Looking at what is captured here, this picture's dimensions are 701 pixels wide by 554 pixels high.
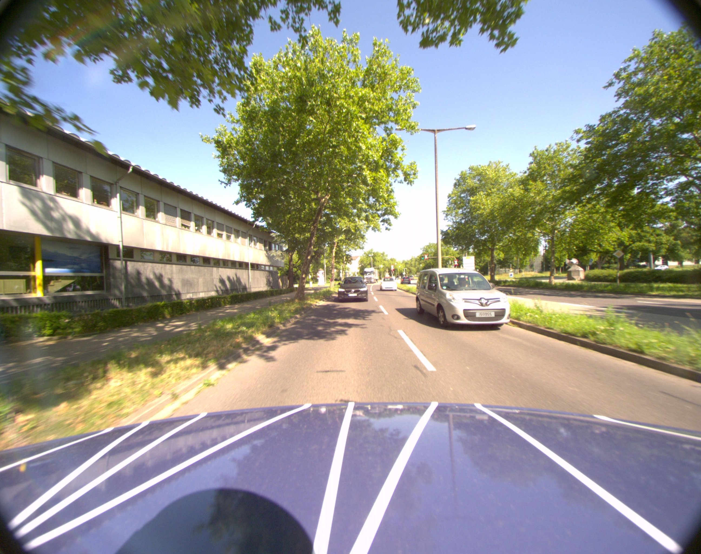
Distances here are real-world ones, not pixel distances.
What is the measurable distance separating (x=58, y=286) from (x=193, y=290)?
8.55 metres

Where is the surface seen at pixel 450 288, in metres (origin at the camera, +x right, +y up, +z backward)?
(3.81, -0.34, -9.47)

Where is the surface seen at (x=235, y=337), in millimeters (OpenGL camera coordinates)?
(-3297, -1621, -6977)

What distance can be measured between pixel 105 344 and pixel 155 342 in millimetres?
1577

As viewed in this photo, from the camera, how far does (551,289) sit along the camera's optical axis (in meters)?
21.6

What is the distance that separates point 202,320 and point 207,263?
1891 cm

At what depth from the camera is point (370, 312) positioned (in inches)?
444

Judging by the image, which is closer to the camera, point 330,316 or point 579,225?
point 330,316

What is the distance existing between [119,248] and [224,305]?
635cm

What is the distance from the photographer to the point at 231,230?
1008 inches

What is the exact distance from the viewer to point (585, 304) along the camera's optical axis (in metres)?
12.0

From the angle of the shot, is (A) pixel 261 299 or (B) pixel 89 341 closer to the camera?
(B) pixel 89 341

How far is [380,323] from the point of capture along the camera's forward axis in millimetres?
8723

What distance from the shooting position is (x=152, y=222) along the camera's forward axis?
16.3m

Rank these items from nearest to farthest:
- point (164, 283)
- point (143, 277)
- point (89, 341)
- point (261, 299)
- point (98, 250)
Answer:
point (89, 341) < point (98, 250) < point (143, 277) < point (164, 283) < point (261, 299)

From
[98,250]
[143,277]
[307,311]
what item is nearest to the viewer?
[307,311]

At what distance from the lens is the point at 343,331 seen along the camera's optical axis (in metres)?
7.63

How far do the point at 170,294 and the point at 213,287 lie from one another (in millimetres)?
4952

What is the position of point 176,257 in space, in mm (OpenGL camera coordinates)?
(-13409, 1729, -18784)

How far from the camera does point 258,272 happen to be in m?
32.2

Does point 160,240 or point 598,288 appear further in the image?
point 598,288

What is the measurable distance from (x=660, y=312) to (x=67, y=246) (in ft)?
85.2

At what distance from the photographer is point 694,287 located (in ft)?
55.6
